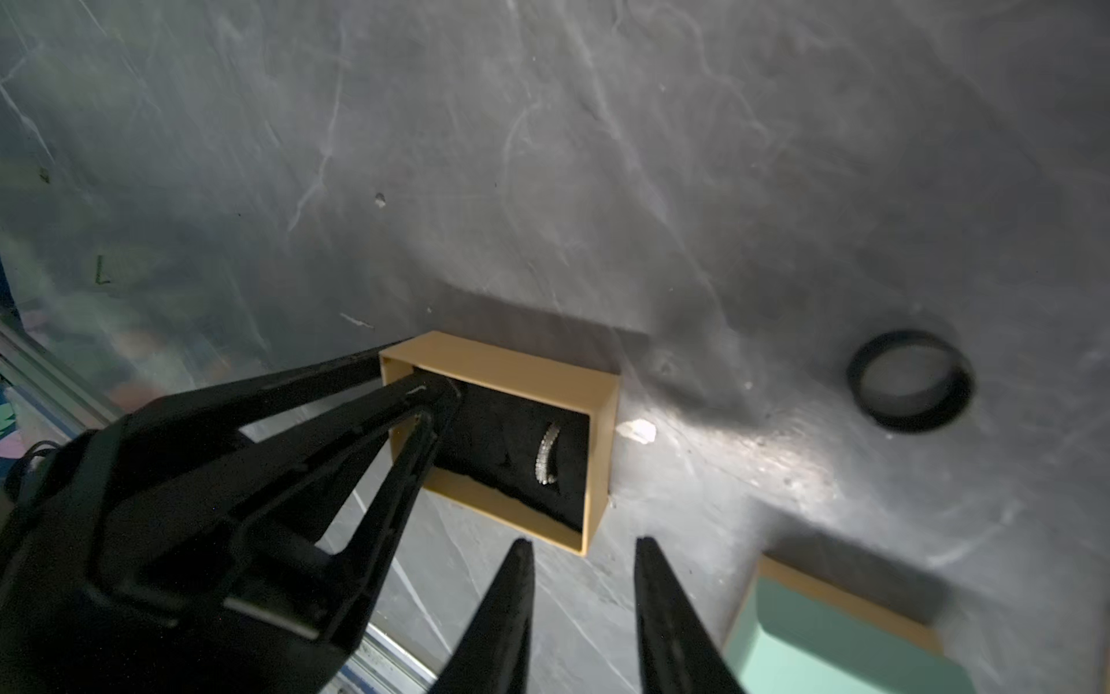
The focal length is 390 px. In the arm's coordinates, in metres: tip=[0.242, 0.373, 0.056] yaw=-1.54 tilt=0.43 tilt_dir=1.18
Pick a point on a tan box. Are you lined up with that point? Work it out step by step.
Tan box: pixel (511, 366)
Spot straight below the gripper: (624, 459)
Error right in the picture ≈ -0.037 m
Error up in the picture ≈ 0.030 m
Picture right, in the arm's axes = (cos(yaw), sin(yaw)) = (cos(-1.54), sin(-1.54)) = (0.031, -1.000)
Picture up, in the arm's axes = (-sin(yaw), cos(yaw)) = (1.000, 0.031)
Move = error right * picture right + error up * picture up = -0.037 * (0.031, -1.000) + 0.030 * (1.000, 0.031) = (0.029, 0.038) m
Goal = tip + move = (0.242, 0.373) + (0.029, 0.038) = (0.271, 0.411) m
Length of the move = sqrt(0.029^2 + 0.038^2) = 0.048 m
Lined up (within 0.02 m)? 0.048 >= 0.02, so no
